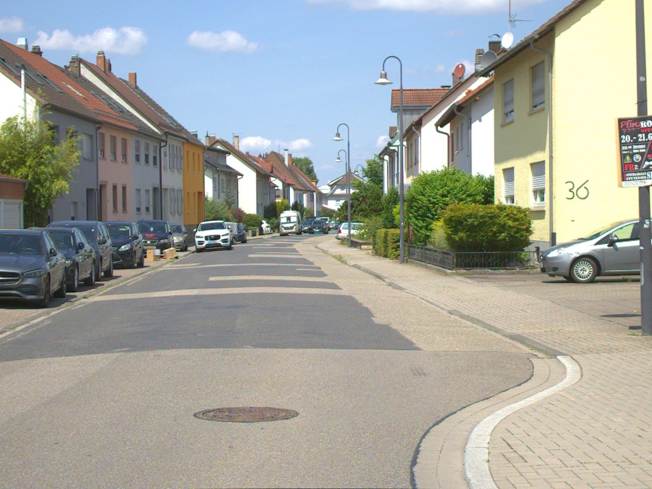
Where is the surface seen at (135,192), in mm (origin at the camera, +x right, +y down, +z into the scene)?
(-10506, -2863, 76757)

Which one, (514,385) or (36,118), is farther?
(36,118)

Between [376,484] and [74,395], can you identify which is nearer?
[376,484]

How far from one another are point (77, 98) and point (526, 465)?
194ft

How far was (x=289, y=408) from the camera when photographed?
38.0 ft

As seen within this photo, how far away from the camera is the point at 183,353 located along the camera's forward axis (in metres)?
15.9

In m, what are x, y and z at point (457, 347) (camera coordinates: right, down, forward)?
(1.59, 1.24, 16.93)

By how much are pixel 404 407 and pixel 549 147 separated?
97.5 ft

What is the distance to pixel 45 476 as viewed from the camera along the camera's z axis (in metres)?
8.50

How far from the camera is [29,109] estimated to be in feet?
191

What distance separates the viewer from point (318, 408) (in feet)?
37.8

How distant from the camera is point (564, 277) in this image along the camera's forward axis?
32.3 m

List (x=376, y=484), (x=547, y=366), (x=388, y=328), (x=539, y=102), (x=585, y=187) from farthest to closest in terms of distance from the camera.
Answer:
(x=539, y=102), (x=585, y=187), (x=388, y=328), (x=547, y=366), (x=376, y=484)

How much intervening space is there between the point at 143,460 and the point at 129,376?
5190mm

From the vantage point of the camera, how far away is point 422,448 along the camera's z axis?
947cm

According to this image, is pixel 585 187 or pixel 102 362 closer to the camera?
pixel 102 362

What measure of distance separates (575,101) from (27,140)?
26.6 m

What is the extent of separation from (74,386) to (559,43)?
91.6ft

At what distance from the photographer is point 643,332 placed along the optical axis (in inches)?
738

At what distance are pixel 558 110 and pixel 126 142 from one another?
4016cm

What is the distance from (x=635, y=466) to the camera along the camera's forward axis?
28.0 ft

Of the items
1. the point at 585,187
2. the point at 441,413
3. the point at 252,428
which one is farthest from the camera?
the point at 585,187

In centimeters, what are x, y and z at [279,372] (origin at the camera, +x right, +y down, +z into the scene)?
(-47, 128, 1408)
